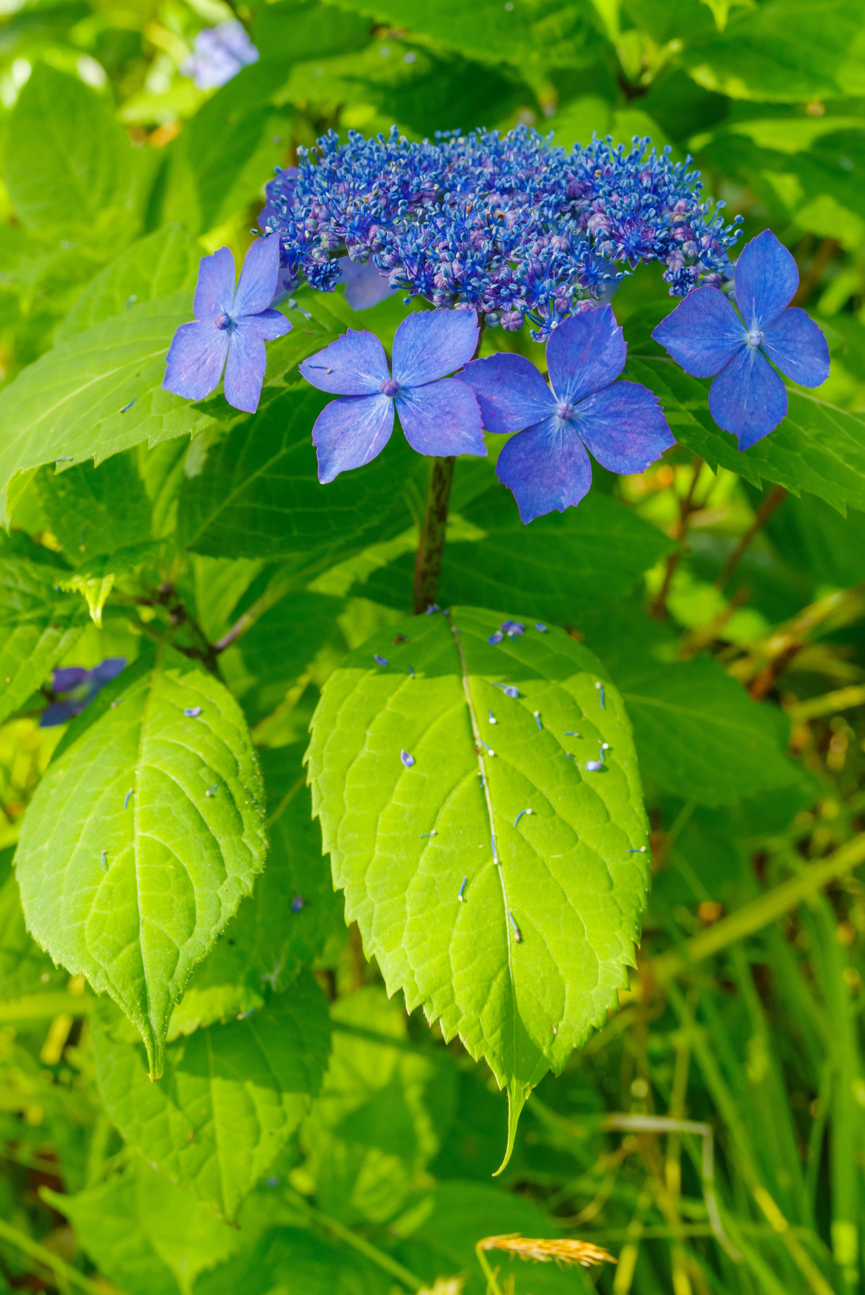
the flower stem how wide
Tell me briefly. Around 0.5cm across.
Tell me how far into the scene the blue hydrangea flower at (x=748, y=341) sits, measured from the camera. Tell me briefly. About 22.2cm from the camera.
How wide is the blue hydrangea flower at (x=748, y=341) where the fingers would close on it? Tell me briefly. 3.7cm or so.
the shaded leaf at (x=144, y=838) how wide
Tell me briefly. Probably around 4.3cm.
